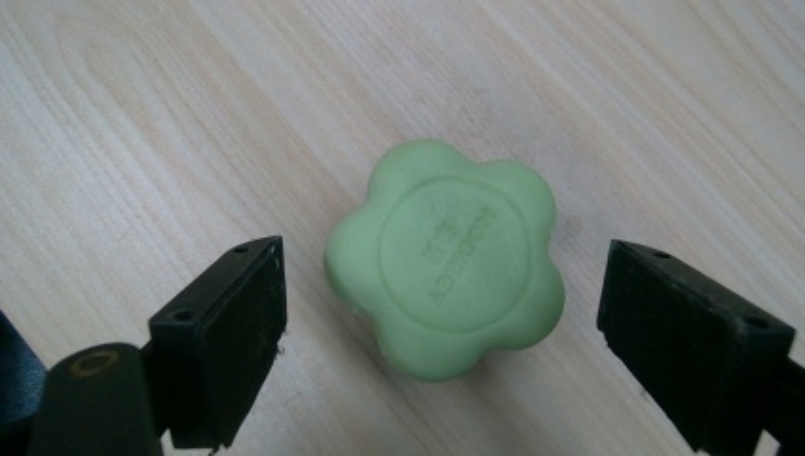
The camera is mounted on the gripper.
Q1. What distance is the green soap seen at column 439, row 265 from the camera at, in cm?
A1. 10.2 cm.

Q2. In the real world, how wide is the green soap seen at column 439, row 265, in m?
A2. 0.061 m or so.

